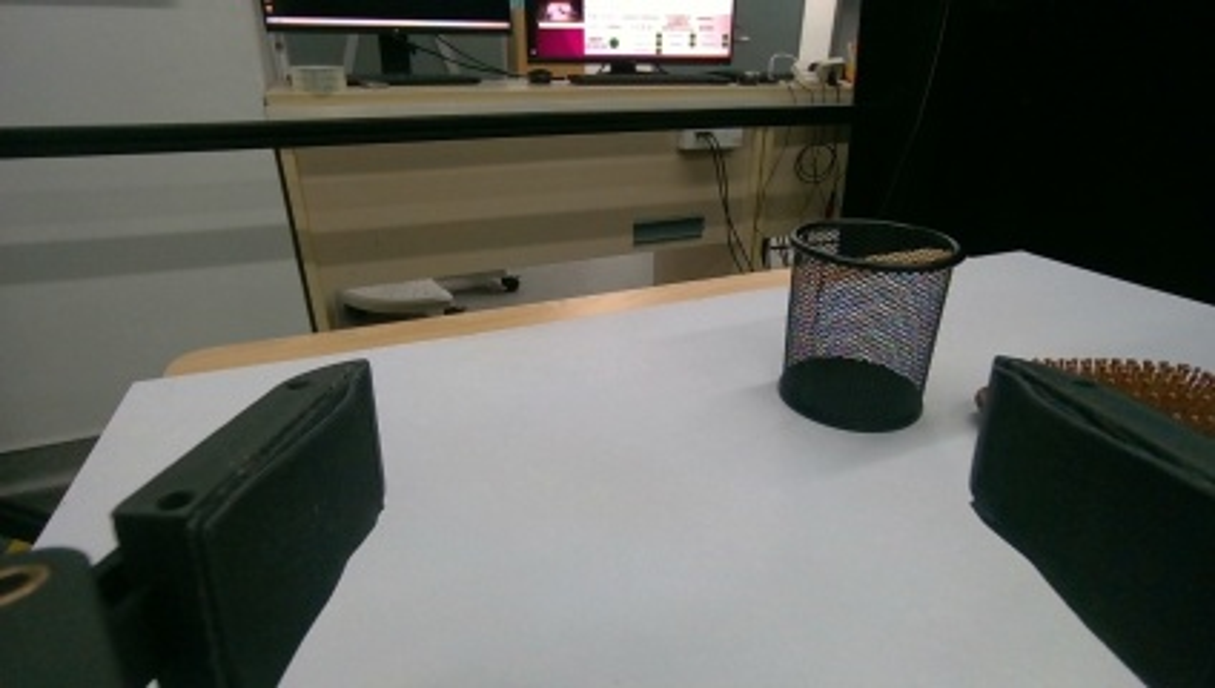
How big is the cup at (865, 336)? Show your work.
Actual size ≈ 12.4 cm
Endpoints: (854, 428), (879, 223)
Size in the image = √((879 − 854)² + (428 − 223)²) = 207 px
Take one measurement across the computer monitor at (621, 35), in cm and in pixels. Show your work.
Actual size ≈ 59.5 cm
Endpoints: (528, 35), (732, 35)
Size in the image = 732 − 528 = 204 px
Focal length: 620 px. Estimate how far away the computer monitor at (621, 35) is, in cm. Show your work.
Depth = focal length × actual size / size in the image = 620 × 59.5 / 204 = 180.8 cm
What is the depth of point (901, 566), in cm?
25.2
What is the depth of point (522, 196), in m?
1.49
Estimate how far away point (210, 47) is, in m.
1.15
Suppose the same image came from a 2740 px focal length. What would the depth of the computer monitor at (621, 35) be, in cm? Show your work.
Depth = focal length × actual size / size in the image = 2740 × 59.5 / 204 = 799.2 cm
